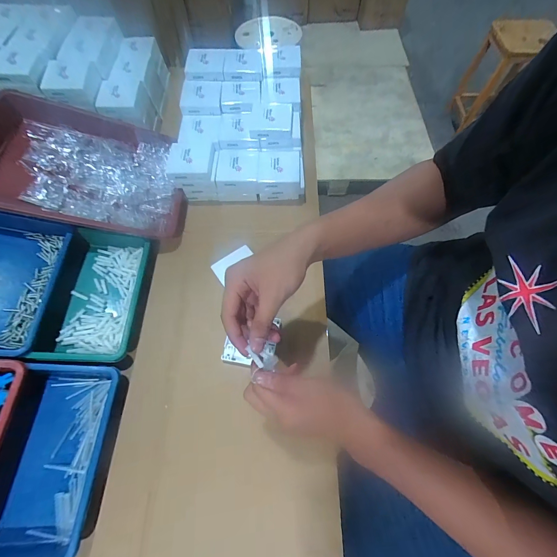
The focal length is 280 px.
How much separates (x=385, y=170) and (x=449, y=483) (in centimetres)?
151.0

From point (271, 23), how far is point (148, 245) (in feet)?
4.708

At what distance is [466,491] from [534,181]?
0.298 m

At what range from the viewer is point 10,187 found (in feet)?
1.602

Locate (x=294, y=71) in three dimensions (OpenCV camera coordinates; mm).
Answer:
(34, -456, 614)

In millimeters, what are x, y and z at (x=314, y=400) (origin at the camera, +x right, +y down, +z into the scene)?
(39, 132, 301)

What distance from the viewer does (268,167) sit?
0.574 m

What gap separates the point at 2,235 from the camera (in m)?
0.484

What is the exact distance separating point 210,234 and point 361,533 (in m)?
0.547

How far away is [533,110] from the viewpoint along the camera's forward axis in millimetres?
243

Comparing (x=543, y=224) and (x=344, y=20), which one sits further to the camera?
(x=344, y=20)

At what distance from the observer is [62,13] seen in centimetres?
56.9

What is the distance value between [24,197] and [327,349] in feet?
1.956

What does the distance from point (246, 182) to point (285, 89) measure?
0.787 ft

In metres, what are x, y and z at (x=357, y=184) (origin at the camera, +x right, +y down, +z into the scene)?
(0.422, -0.502, 1.486)

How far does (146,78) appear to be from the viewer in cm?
63.3

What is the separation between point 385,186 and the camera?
1.257 feet

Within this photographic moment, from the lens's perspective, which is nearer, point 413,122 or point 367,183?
point 367,183

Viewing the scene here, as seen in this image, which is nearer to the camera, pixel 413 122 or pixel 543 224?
pixel 543 224

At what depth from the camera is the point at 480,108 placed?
161.0 cm

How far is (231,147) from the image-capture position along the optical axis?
23.12 inches

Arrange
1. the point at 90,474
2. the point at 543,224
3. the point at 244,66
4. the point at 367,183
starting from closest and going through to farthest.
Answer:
the point at 543,224
the point at 90,474
the point at 244,66
the point at 367,183

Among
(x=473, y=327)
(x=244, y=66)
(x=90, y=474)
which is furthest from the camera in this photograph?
(x=244, y=66)
